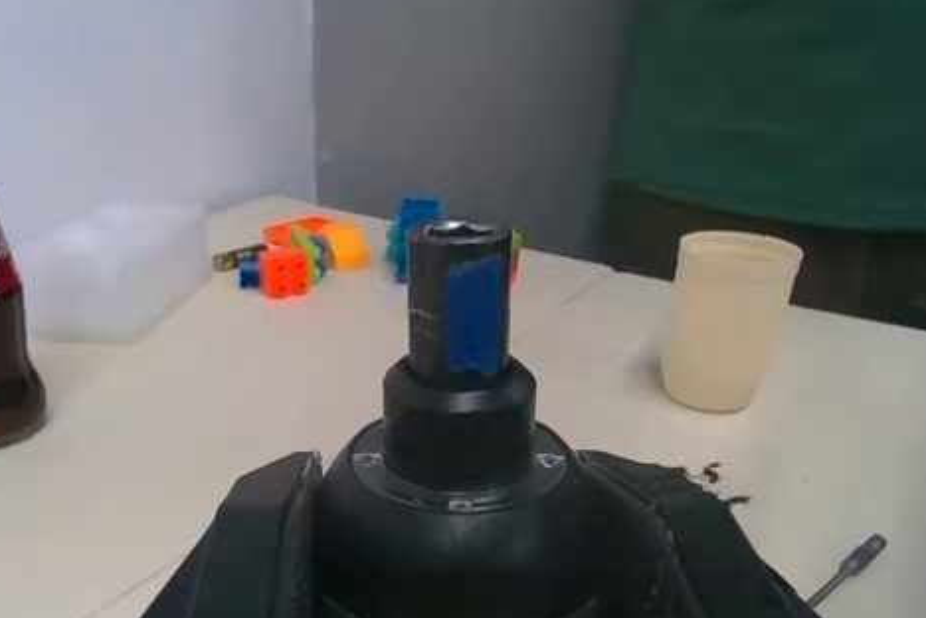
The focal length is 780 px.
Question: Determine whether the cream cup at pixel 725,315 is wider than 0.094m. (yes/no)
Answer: no

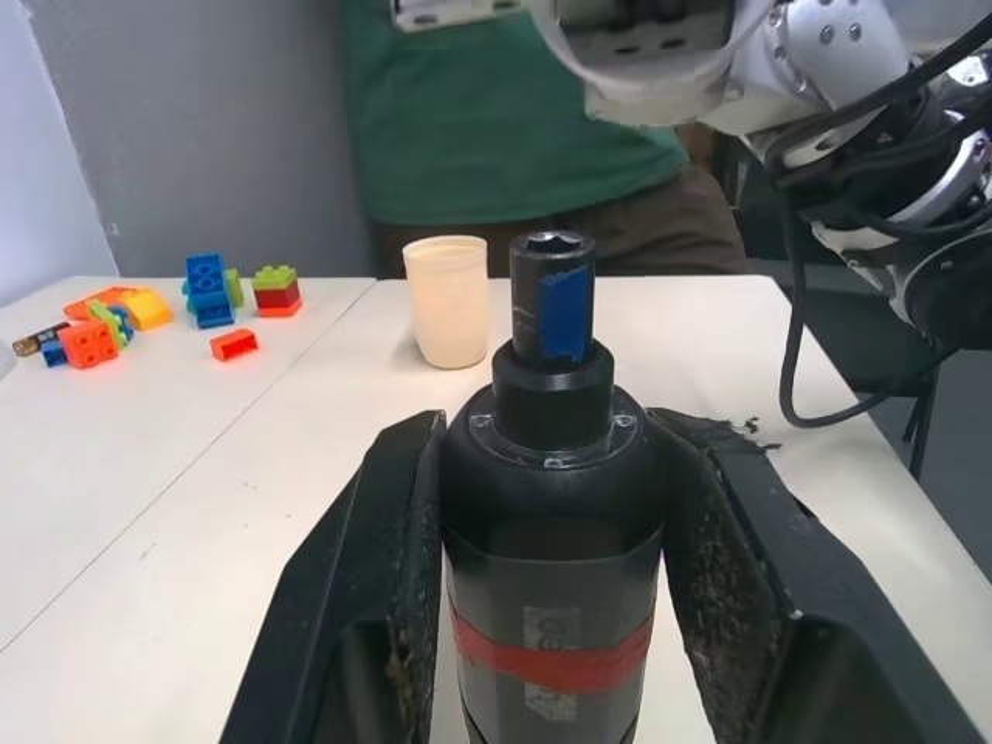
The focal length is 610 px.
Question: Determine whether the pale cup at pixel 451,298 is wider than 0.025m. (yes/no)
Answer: yes

